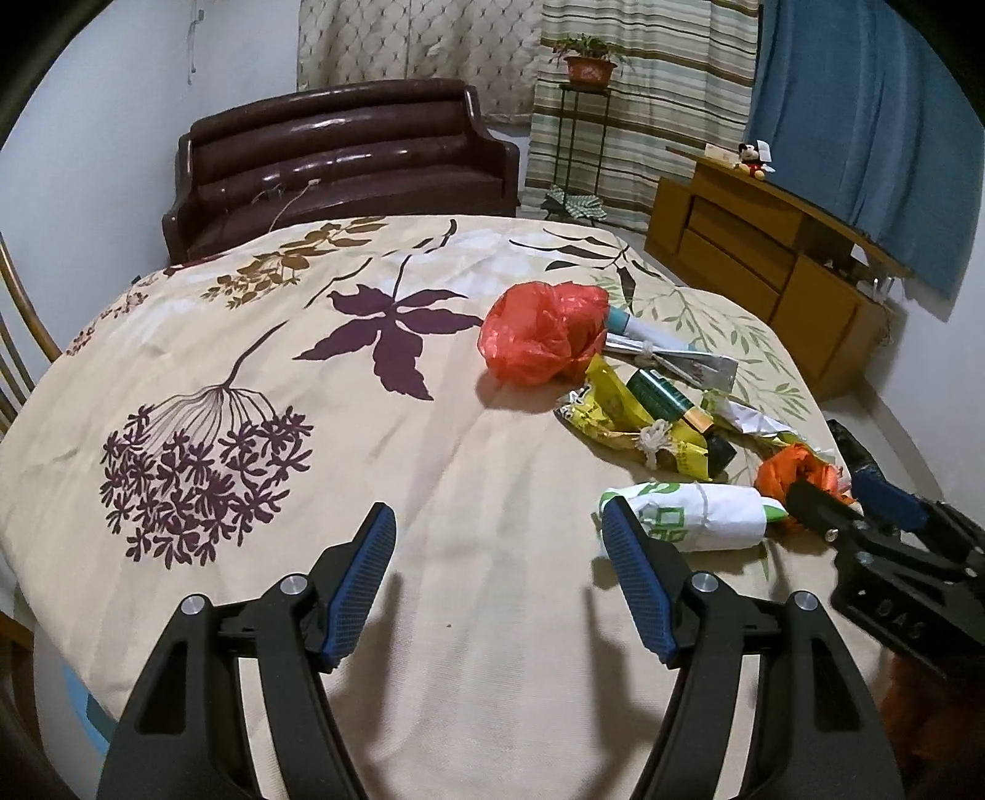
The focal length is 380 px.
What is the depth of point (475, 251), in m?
0.363
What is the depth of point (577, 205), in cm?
197.1
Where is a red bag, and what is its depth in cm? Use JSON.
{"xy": [542, 332], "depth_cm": 19.0}
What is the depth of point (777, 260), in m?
1.102
